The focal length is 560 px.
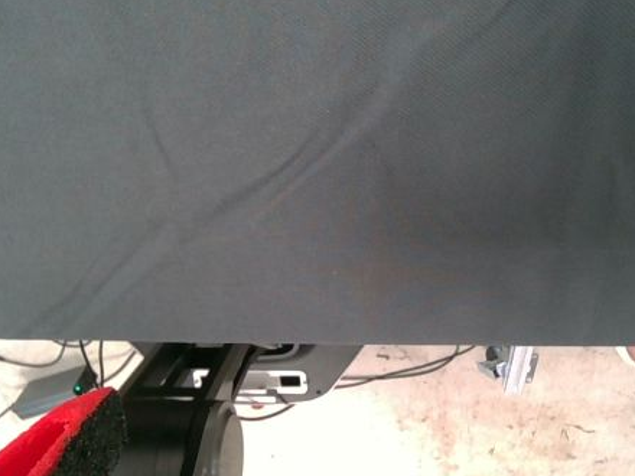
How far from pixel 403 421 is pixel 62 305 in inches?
60.16

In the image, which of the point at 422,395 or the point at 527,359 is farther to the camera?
the point at 422,395

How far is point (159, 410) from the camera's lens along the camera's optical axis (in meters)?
0.554

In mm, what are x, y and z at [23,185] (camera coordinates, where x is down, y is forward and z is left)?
(-19, 213, 109)

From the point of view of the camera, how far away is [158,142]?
201 millimetres

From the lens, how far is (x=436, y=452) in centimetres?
169.2

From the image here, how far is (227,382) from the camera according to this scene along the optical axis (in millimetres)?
687

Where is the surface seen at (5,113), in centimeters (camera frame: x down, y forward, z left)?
(-4.3, 20.0, 10.8)

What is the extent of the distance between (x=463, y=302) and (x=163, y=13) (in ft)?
0.496

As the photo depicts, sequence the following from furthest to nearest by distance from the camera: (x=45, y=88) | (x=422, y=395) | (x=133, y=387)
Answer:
(x=422, y=395) > (x=133, y=387) > (x=45, y=88)

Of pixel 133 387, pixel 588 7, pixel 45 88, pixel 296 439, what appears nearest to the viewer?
pixel 588 7

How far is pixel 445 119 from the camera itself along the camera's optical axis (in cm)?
18.9

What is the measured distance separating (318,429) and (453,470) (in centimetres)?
47.6

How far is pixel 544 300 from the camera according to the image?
22.2cm

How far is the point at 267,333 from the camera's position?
24.0 cm

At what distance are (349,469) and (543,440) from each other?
0.617 metres

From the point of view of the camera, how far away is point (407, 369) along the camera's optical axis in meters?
1.518

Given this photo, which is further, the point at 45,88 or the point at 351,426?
the point at 351,426

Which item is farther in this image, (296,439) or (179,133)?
(296,439)

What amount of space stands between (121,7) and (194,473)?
16.44 inches

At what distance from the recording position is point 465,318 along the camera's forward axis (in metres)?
0.229

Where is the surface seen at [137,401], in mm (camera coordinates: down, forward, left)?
(171, 576, 187)

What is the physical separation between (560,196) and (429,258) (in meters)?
0.053
